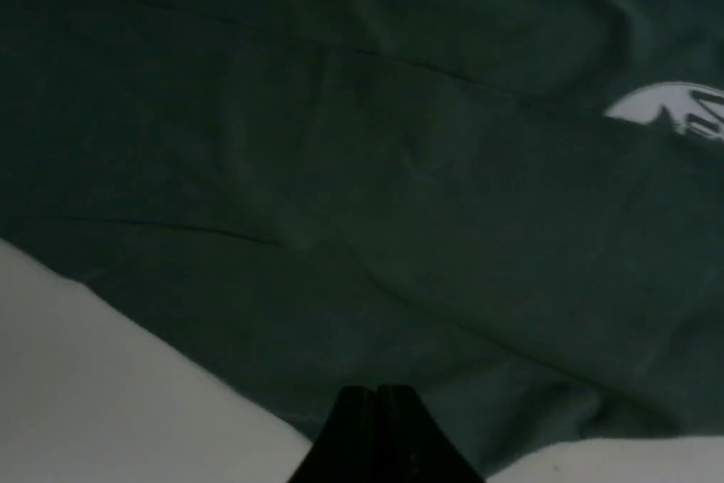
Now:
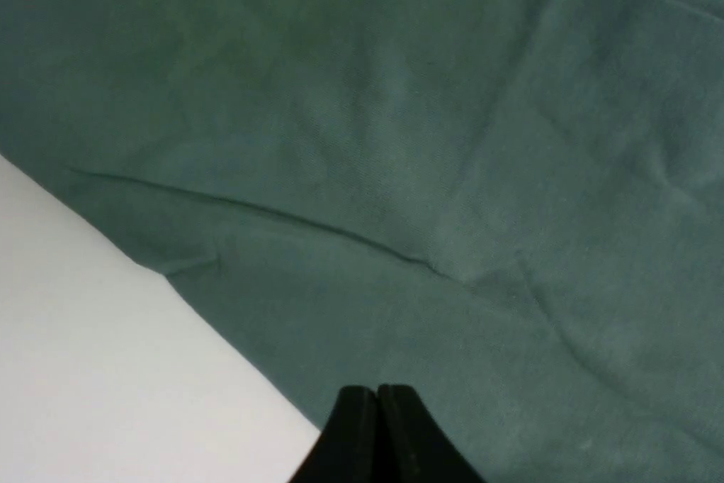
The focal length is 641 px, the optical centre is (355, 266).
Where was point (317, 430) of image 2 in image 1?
[211, 376]
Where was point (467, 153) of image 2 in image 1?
[293, 168]
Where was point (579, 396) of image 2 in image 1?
[381, 313]
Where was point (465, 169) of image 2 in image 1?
[292, 178]
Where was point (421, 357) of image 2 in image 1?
[278, 307]
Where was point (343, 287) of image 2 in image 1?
[219, 269]
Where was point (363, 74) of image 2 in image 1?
[219, 125]
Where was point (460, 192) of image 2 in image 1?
[291, 193]
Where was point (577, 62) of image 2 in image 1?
[353, 104]
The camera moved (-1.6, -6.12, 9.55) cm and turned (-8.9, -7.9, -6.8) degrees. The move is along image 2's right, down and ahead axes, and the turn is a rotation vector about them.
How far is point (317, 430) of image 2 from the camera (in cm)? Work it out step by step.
Same point in image 1: (211, 376)
Lens distortion: small
Corrected for the turn = (211, 376) rotated by (8.9, 7.9, 6.8) degrees = (297, 262)
Parallax in y = 262 - 430 = -168 px
Pixels from centre = 262 - 266 = -4 px
Depth = (focal length × move down - pixels from centre × move ahead) / parallax = (641 × (-6.12) - (-4) × 9.55) / (-168) = (-3922.92 - (-38.2)) / (-168) = -3884.72 / (-168) = 23.1 cm
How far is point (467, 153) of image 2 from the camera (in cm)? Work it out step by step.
Same point in image 1: (293, 168)
Lens distortion: small
Corrected for the turn = (293, 168) rotated by (8.9, 7.9, 6.8) degrees = (399, 62)
Parallax in y = 62 - 153 = -91 px
Pixels from centre = 62 - 266 = -204 px
Depth = (focal length × move down - pixels from centre × move ahead) / parallax = (641 × (-6.12) - (-204) × 9.55) / (-91) = (-3922.92 - (-1948.2)) / (-91) = -1974.72 / (-91) = 21.7 cm
